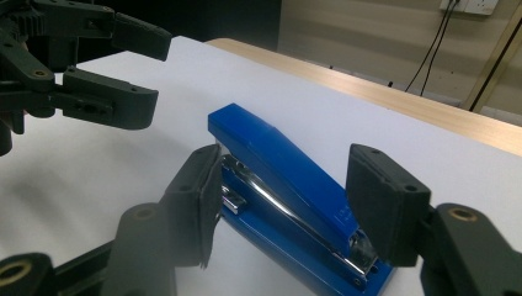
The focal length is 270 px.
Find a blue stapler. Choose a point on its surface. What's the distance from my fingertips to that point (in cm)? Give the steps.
Where the fingertips would meet: pixel (281, 163), depth ~ 11.2 cm
Blue stapler: pixel (287, 209), depth ~ 15.4 cm
Forward = object depth - fingertip depth = 15.4 - 11.2 = 4.2 cm
Right of the fingertips ~ 0.7 cm
Down from the fingertips ~ 2.9 cm
Distance = sqrt(forward**2 + right**2 + down**2) = sqrt(4.2**2 + 0.7**2 + 2.9**2) = 5.2 cm
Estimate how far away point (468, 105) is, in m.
1.16
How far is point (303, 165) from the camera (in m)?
0.15
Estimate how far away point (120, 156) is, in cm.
22.8
